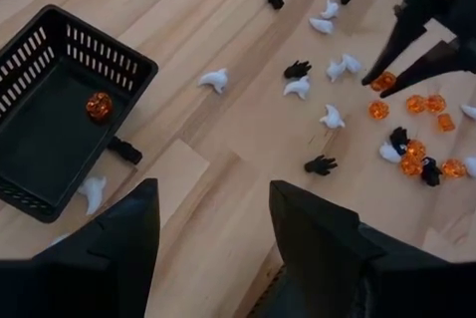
Prompt: What side-to-side motion aligns the claw with the black basket near (13, 135)? Use inches. Use signs: + is right.
Response: -6.7

Prompt: State the lateral offset of the orange rounded decoration near (99, 103) with respect to the gripper tips. Use inches. Count right as positive.
Response: -4.0

Prompt: Are the gripper fingertips closer than 6.4 inches to the white ghost near (216, 78)?
Response: No

